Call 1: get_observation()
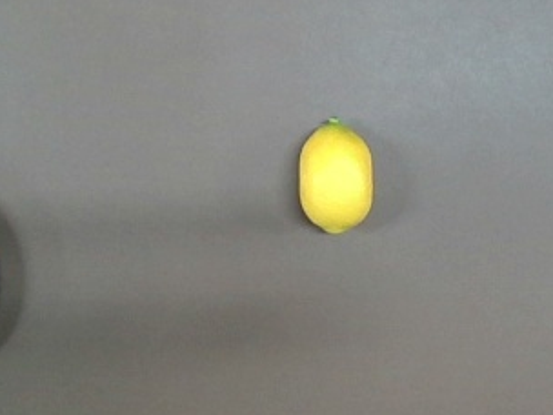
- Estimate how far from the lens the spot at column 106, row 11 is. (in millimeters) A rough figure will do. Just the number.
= 606
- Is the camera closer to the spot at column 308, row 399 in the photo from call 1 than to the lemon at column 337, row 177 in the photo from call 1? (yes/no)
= No.
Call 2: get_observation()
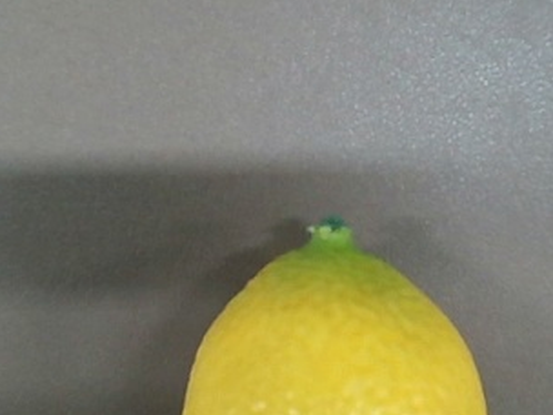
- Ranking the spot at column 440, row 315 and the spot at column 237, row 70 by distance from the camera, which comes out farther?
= spot at column 237, row 70
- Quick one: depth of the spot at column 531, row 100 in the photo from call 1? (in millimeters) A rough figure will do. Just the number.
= 579
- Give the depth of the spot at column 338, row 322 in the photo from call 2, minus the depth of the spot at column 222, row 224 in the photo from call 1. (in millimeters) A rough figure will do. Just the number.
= -499
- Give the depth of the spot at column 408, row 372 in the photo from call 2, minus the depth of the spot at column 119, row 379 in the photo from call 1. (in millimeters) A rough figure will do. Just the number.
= -531
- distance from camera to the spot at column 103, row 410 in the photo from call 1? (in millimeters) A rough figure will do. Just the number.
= 654
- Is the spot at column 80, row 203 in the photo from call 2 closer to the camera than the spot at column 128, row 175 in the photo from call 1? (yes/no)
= Yes.
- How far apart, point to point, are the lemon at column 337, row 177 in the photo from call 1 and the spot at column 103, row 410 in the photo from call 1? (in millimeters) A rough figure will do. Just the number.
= 311
